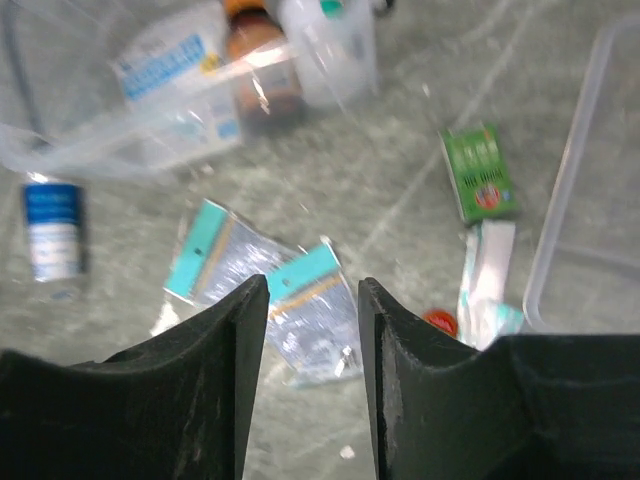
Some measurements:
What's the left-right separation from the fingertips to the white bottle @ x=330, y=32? About 4 millimetres to the right.
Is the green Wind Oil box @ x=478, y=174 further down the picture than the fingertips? No.
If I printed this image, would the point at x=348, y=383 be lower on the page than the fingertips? Yes.
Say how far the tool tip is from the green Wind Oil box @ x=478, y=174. I estimate 157 millimetres.
